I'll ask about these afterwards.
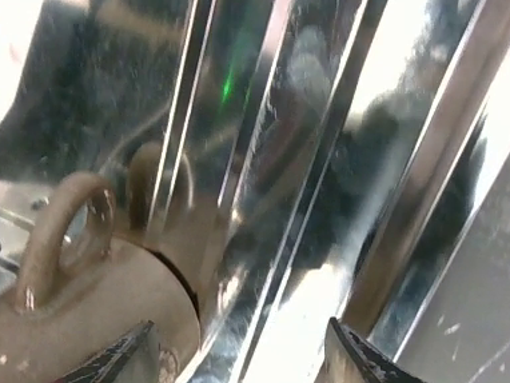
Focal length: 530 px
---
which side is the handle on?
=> Left
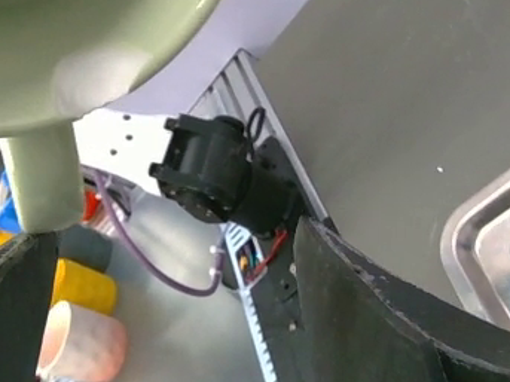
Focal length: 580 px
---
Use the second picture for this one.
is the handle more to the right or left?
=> Left
